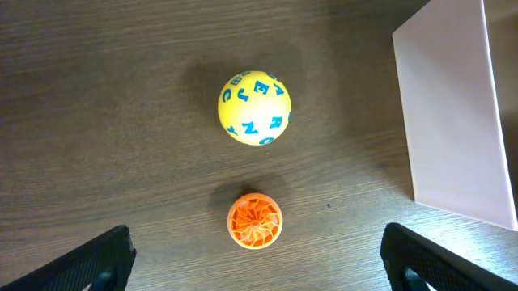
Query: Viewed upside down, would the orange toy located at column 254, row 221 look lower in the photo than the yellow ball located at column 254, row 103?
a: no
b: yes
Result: a: no
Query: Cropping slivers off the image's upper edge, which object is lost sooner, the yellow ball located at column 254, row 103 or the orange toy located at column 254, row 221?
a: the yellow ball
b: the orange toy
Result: a: the yellow ball
